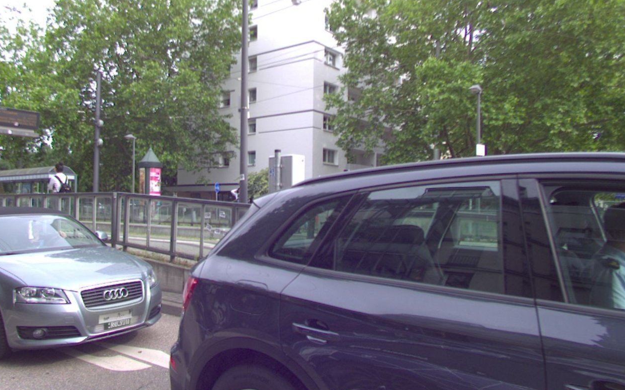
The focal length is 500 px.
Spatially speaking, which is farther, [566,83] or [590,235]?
[566,83]

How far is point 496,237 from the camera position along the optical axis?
216 cm

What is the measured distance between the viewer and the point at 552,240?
69.8 inches

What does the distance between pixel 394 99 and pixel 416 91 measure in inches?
173

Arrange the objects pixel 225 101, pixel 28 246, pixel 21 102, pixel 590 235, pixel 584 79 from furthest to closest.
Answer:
pixel 225 101 → pixel 21 102 → pixel 584 79 → pixel 28 246 → pixel 590 235

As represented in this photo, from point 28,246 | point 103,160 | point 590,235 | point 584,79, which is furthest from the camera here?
point 103,160

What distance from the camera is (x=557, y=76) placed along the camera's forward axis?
27.7 metres

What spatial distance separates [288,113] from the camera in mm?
41991

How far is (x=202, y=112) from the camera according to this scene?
38.7 metres

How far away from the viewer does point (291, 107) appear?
41.9 metres

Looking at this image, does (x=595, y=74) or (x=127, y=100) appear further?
(x=127, y=100)

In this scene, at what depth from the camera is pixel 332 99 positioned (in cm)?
3582

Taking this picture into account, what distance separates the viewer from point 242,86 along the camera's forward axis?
674cm

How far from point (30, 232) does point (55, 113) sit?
109ft

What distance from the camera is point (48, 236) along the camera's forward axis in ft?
19.5

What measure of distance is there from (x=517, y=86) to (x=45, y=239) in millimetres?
27043

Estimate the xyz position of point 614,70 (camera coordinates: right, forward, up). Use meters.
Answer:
(15.99, 29.35, 6.50)

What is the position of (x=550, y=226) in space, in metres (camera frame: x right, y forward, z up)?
(0.76, 1.74, -0.10)

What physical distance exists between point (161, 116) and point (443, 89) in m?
19.8

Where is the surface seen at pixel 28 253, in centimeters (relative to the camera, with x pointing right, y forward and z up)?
(-357, 584, -71)

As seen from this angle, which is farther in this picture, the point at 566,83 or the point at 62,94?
the point at 62,94

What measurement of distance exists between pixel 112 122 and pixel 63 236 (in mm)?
36267

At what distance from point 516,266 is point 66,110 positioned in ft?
123
